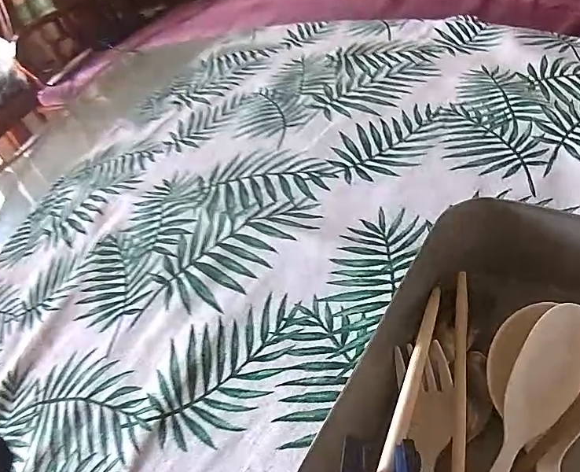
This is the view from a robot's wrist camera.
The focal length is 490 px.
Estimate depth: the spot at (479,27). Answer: Looks like 17.9 inches.
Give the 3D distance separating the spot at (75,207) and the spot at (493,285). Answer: Straight line: 16.0 inches.
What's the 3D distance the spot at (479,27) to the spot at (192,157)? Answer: Just about 12.5 inches.
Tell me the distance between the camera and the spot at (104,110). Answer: The spot at (104,110) sits about 25.5 inches away.
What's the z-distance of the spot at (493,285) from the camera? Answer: About 8.6 inches from the camera.
